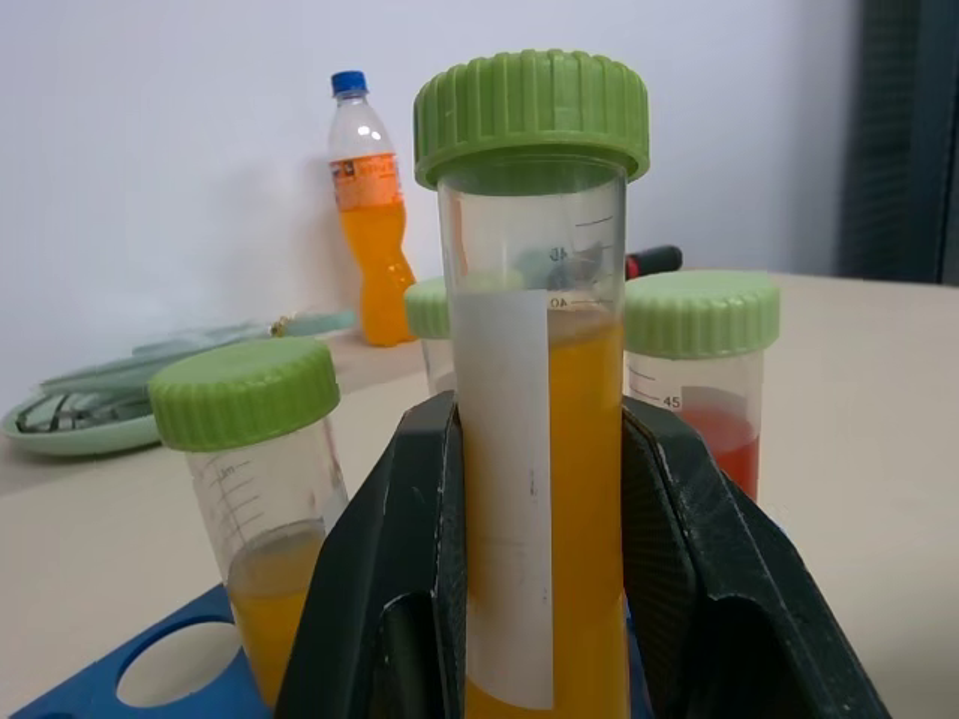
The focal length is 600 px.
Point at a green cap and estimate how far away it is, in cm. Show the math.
Pixel: (247, 393)
Endpoints: (154, 416), (333, 371)
Apparent size = √((333 - 154)² + (416 - 371)²) = 185 px
Physical size ≈ 3.4 cm
Depth = focal length · physical size / apparent size = 600 · 3.4 / 185 = 11.0 cm
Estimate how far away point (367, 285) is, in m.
0.573
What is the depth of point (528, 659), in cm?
8.5
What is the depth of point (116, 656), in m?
0.152
